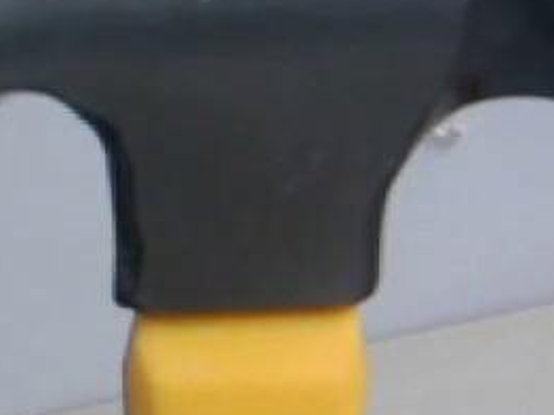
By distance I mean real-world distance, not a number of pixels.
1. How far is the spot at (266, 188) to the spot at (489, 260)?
550 mm
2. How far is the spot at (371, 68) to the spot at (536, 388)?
508 mm
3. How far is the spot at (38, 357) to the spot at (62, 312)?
69 mm
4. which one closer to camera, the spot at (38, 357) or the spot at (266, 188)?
The spot at (266, 188)
